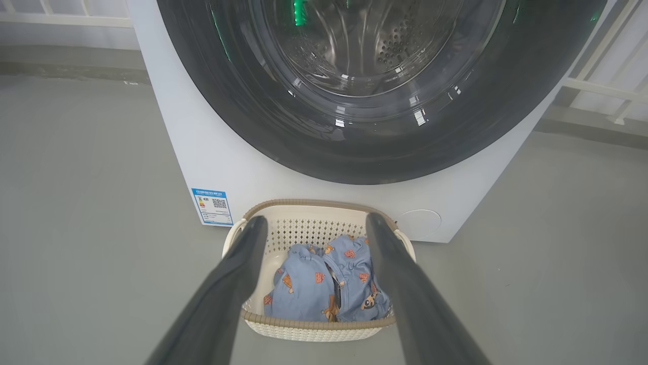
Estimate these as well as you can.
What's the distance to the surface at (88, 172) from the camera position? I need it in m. 0.666 m.
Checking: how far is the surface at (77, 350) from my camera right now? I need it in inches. 14.8 in.
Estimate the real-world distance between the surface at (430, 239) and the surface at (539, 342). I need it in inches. 10.6 in.
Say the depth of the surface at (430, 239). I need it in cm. 58.2 cm.
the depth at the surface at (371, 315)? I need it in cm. 39.4 cm.
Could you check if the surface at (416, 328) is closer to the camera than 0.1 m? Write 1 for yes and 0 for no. 1
